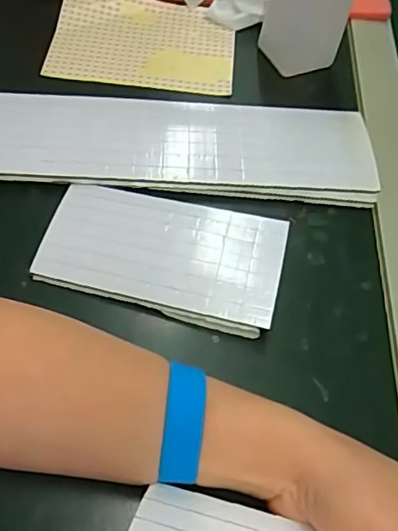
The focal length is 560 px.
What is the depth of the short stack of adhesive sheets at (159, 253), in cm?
38.5
